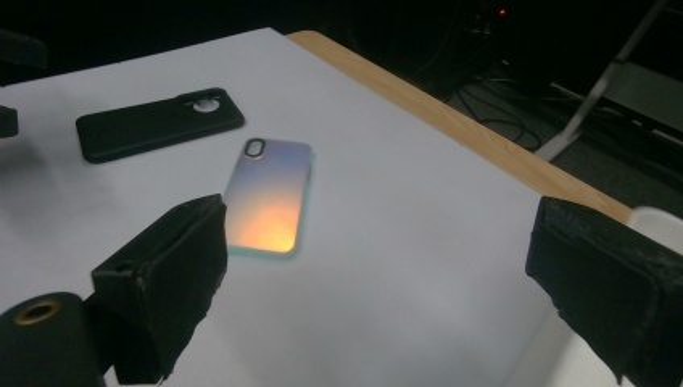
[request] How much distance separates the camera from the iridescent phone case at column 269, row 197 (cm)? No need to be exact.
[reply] About 33 cm.
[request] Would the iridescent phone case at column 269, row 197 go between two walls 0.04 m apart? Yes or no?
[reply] No.
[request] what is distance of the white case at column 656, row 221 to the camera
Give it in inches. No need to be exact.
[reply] About 9 in.
